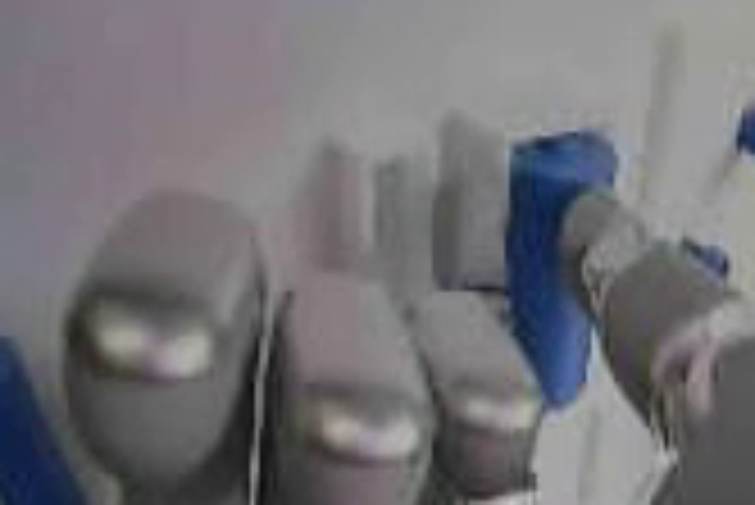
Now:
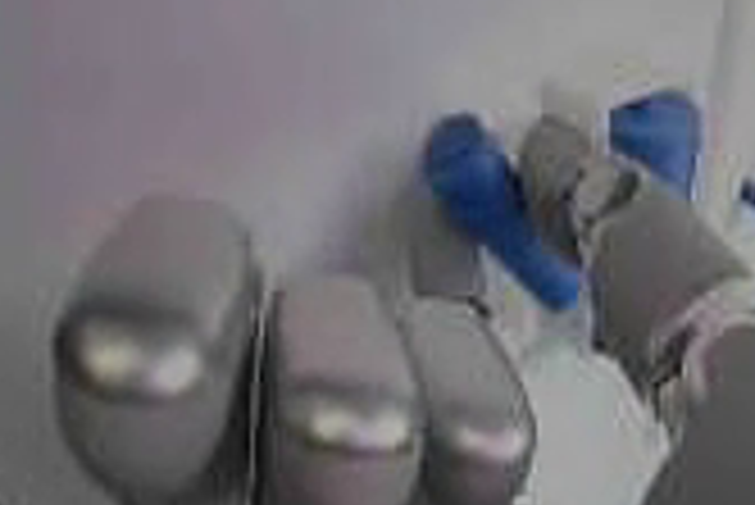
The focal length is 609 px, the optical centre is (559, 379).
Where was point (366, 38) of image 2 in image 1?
[263, 51]
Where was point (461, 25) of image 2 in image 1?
[369, 46]
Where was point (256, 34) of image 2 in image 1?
[147, 37]
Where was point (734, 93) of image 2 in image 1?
[671, 143]
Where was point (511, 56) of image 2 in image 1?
[424, 84]
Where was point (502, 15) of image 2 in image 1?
[415, 40]
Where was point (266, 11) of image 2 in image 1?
[158, 14]
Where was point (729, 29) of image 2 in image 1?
[671, 78]
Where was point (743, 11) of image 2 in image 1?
[687, 60]
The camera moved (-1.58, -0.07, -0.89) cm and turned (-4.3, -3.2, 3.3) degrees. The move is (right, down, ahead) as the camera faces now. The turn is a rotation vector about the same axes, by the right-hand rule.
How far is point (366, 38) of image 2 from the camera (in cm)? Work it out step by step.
In image 1: (263, 51)
Lens distortion: too large to triangulate
Depth by eye ≈ 11.2 cm
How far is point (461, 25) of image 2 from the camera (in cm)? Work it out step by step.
In image 1: (369, 46)
Lens distortion: too large to triangulate
Depth by eye ≈ 12.6 cm
